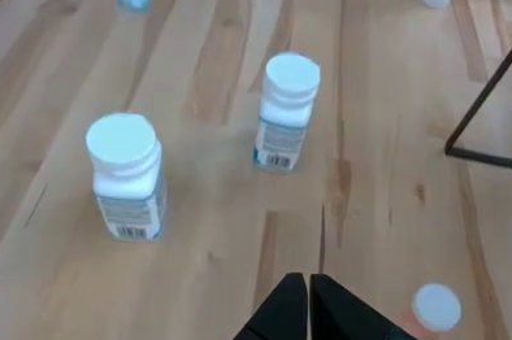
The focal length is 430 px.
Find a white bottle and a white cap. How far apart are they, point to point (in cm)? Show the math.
White bottle: pixel (124, 144), depth ≈ 24.1 cm
White cap: pixel (438, 310), depth ≈ 23.5 cm
Difference across the image ≈ 20.0 cm
Depth difference = 24.1 - 23.5 = 0.6 cm
Distance = √(difference across the image² + depth difference²) = √(20.0² + 0.6²) = 20.0 cm
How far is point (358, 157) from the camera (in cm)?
37.3
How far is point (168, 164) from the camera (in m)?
0.34
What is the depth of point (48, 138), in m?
0.34
